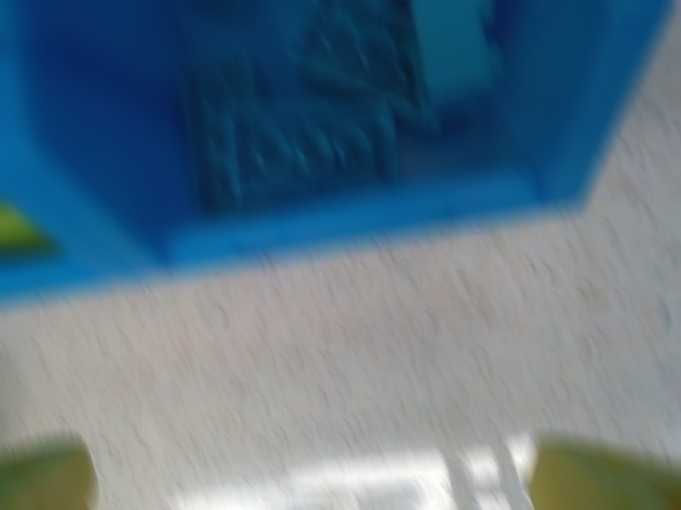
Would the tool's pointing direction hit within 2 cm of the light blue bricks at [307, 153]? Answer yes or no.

No

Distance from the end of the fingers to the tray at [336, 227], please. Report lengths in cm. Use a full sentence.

The gap between the jaw tips and the tray at [336, 227] is about 8.7 cm.

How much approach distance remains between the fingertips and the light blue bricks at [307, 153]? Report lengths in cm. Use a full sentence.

In the gripper's forward direction, the gap from the tips to the light blue bricks at [307, 153] measures 11.5 cm.

